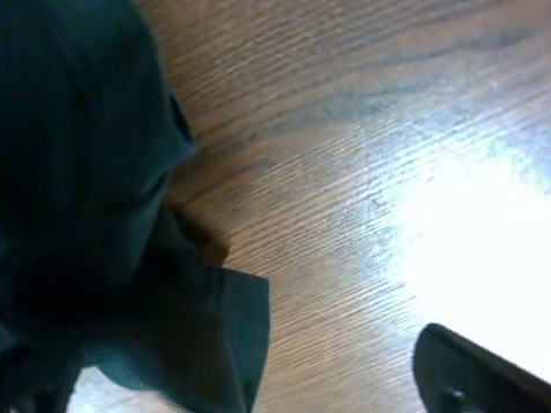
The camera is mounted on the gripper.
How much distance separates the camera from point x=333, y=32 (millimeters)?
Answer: Estimated at 128 mm.
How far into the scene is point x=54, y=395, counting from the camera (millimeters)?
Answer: It's roughly 80 mm from the lens.
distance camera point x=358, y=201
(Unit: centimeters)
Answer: Depth: 14.9 cm.
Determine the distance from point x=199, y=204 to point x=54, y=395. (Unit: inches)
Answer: Roughly 3.1 in.
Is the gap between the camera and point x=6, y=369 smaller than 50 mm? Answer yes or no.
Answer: No
